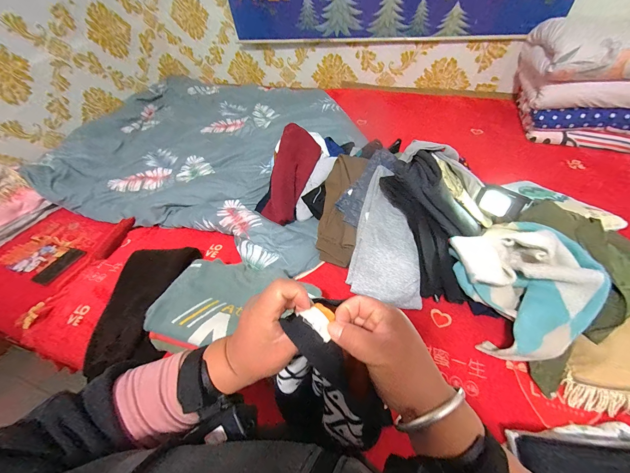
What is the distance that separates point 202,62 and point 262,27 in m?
0.60

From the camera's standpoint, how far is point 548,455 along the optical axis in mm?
492

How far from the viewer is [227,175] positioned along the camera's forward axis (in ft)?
3.98

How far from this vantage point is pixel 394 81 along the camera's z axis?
5.675 ft

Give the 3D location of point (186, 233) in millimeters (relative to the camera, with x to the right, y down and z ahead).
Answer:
(-507, -12, 1051)

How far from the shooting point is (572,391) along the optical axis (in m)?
0.61

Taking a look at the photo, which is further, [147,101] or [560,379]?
[147,101]

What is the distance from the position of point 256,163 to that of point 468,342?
108.6 centimetres

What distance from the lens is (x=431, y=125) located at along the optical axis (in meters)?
1.49

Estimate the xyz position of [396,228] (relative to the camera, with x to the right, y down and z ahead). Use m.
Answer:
(0.253, -0.024, 0.823)

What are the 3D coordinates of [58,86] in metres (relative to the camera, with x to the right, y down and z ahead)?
(-1.386, -0.810, 1.440)

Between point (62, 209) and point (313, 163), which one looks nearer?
point (313, 163)

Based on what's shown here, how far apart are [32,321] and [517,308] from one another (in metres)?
1.42

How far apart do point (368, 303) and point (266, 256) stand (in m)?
0.67

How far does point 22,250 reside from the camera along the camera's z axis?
1.05 metres

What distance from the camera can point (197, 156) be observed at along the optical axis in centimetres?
137.4

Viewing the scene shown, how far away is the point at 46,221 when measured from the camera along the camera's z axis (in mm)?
1142

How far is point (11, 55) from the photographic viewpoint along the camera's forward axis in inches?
49.67

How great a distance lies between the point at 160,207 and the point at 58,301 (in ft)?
1.46

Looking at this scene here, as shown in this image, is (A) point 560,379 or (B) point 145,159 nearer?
(A) point 560,379

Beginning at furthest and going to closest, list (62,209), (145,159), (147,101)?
(147,101) → (145,159) → (62,209)

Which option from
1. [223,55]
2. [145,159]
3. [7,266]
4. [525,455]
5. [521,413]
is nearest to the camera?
[525,455]

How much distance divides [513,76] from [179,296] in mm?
1957
